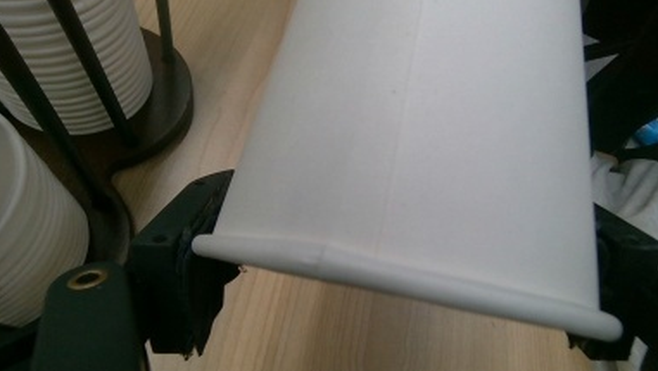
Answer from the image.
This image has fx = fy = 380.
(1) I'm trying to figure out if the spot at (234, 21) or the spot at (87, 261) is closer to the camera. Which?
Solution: That would be the spot at (87, 261).
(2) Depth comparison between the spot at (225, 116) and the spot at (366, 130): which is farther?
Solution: The spot at (225, 116) is the farther one.
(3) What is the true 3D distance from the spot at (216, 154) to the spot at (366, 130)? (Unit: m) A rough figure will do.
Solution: Close to 0.18 m.
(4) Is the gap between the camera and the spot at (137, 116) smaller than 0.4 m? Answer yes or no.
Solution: Yes.
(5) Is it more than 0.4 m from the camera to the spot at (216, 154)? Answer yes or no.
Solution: No.
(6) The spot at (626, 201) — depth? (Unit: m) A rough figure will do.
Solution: Approximately 0.27 m.
